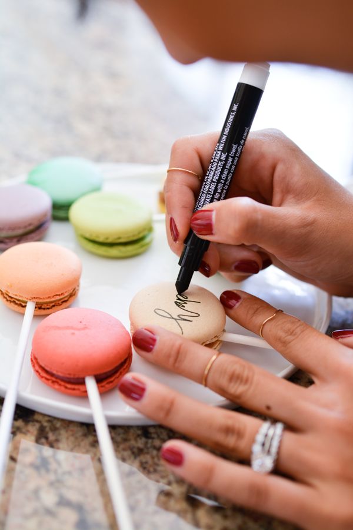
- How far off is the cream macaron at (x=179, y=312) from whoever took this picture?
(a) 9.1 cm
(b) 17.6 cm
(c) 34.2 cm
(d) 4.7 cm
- c
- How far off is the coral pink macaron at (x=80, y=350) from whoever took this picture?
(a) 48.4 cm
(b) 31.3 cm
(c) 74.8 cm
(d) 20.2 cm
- b
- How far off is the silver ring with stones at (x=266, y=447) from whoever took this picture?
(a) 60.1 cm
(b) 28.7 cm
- b
